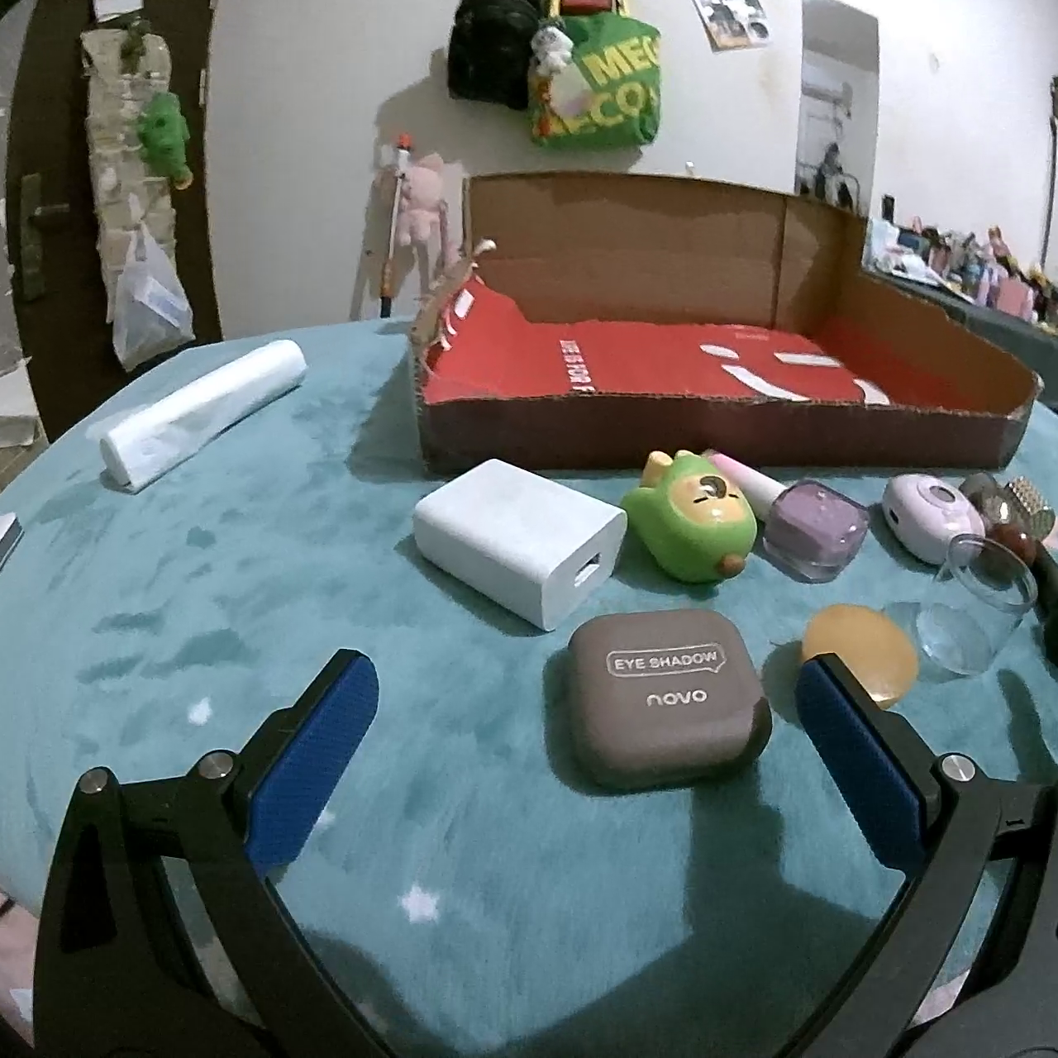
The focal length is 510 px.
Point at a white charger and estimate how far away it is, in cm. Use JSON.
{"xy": [519, 542], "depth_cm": 14.8}
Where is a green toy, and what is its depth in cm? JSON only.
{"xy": [693, 521], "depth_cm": 15.6}
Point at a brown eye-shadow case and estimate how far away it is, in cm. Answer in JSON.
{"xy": [660, 707], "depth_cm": 11.0}
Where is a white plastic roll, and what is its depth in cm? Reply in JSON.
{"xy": [205, 414], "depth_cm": 23.9}
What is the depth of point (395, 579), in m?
0.16
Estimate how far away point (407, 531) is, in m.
0.19
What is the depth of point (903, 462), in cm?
24.3
